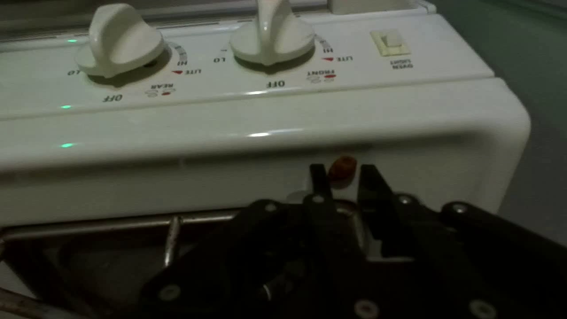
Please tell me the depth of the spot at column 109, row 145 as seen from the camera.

153 mm.

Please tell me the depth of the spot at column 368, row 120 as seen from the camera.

154 mm.

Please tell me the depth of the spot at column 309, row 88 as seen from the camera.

172 mm.

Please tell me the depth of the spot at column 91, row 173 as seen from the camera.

159 mm.

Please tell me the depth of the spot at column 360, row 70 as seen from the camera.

179 mm.

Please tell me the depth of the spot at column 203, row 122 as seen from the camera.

159 mm.

